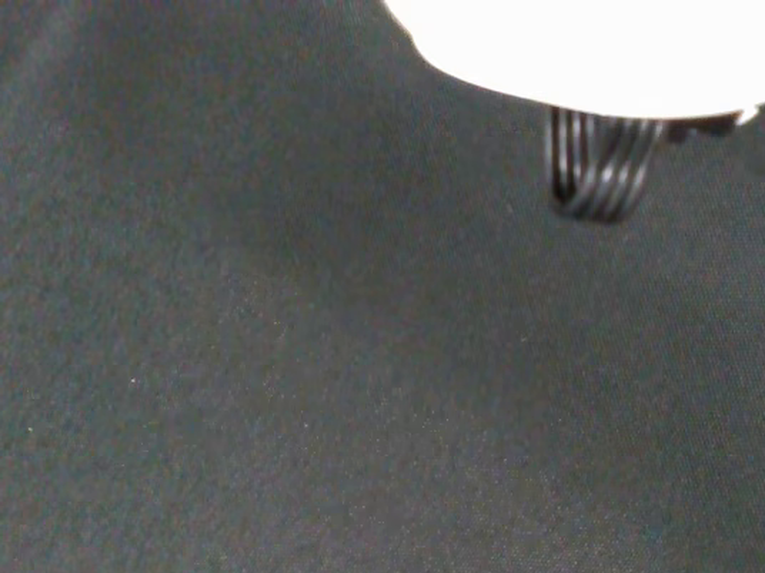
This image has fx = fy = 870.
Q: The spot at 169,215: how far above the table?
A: 0 mm
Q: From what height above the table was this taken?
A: 202 mm
